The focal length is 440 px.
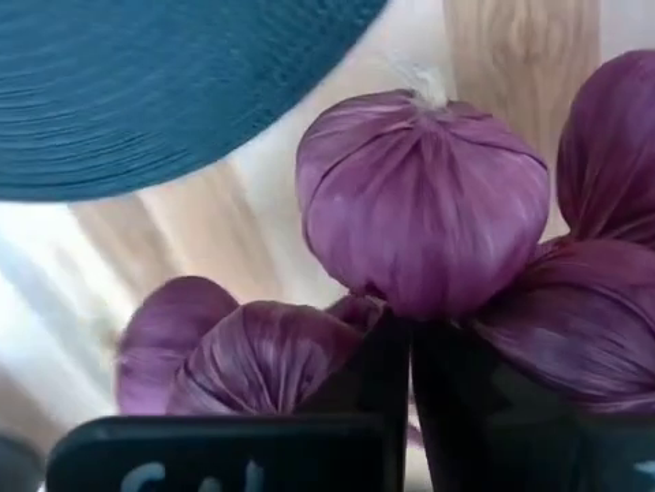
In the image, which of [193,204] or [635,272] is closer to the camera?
[635,272]

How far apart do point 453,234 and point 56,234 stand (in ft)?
0.620

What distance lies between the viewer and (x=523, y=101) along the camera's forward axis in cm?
14.6

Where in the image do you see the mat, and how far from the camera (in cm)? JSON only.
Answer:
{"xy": [104, 94], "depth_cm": 16.7}

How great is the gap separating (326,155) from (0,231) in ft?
0.614

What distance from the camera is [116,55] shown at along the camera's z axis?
0.158 m

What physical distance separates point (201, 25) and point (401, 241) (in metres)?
0.111

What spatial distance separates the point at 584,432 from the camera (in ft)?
0.110

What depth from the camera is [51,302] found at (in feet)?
0.750

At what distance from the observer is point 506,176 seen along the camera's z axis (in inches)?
3.30

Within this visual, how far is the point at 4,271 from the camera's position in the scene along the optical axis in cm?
22.2

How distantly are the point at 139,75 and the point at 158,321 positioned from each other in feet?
0.295

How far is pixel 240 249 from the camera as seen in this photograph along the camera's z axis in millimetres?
196

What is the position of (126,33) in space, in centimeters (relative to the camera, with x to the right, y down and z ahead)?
(-6.7, -7.1, 15.4)

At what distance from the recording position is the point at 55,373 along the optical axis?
25.8cm

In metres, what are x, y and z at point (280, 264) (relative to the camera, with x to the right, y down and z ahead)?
(-0.020, 0.008, 0.197)

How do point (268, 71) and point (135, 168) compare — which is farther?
point (135, 168)

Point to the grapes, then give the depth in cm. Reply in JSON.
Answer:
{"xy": [423, 205], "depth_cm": 8.2}

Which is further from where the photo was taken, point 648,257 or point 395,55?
point 395,55
